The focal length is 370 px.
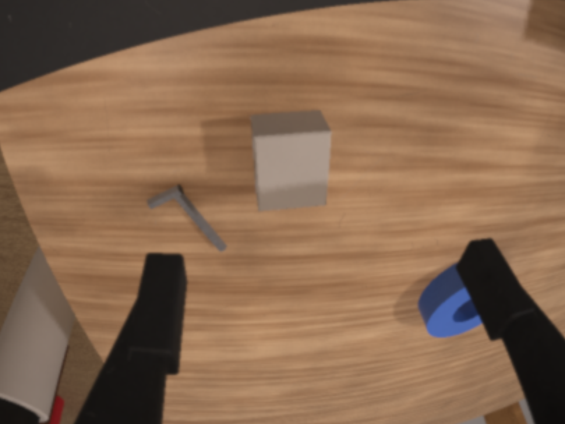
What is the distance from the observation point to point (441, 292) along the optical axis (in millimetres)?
216

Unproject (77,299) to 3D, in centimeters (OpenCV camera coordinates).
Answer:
(-12.6, 5.8, 19.9)

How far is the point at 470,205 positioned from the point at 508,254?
7.6 cm

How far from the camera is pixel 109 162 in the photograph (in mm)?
141

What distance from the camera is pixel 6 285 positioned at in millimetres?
1397

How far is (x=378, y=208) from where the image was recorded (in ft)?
0.580

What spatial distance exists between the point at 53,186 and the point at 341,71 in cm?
13.5

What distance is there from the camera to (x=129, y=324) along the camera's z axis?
0.253ft

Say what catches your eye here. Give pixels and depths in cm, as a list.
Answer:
- hex key [190,211]: 15.7 cm
- block [290,159]: 12.9 cm

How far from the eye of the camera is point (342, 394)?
13.40 inches

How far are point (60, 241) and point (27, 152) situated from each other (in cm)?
5.5

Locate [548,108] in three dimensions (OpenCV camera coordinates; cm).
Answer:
(14.1, -4.9, 15.1)

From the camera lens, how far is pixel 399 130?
149 millimetres

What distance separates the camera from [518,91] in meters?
0.143

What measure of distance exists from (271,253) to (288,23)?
0.370 feet
